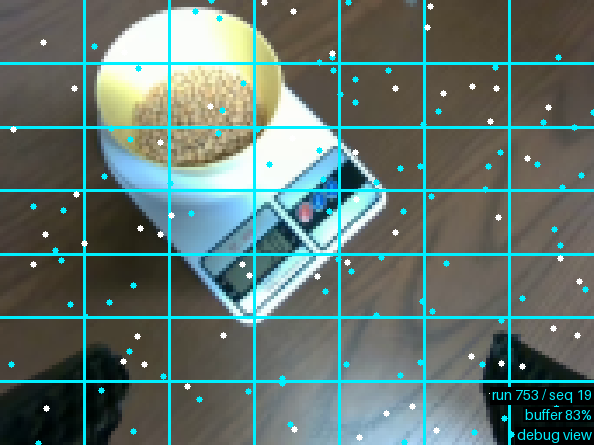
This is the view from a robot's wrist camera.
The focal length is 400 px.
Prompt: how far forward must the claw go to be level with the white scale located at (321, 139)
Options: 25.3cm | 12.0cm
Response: 25.3cm

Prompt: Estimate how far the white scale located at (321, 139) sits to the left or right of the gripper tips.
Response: right: 1.3cm

